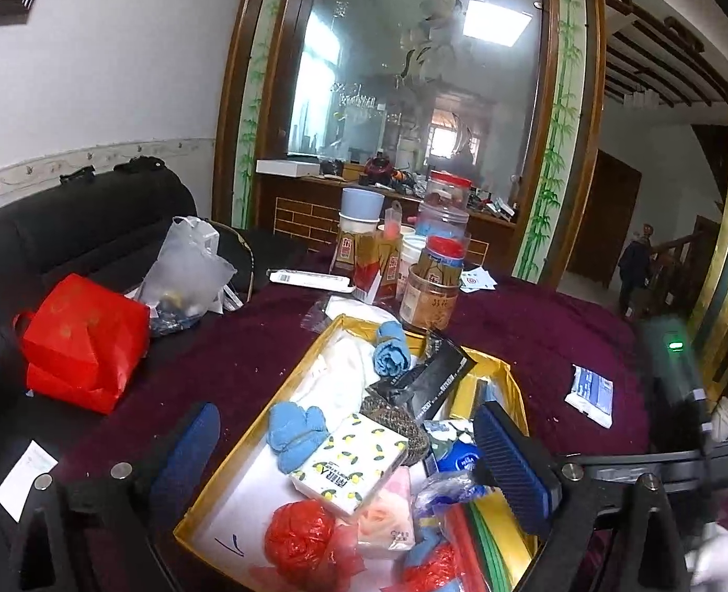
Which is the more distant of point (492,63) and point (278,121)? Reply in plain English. My answer is point (278,121).
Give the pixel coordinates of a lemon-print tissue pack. (349,465)
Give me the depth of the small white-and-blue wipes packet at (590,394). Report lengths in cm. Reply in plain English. Its depth is about 38.0 centimeters.
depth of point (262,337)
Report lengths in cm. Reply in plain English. Maybe 39.2 centimeters.
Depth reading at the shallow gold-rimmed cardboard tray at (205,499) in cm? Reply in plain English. Close to 16.3 centimeters.
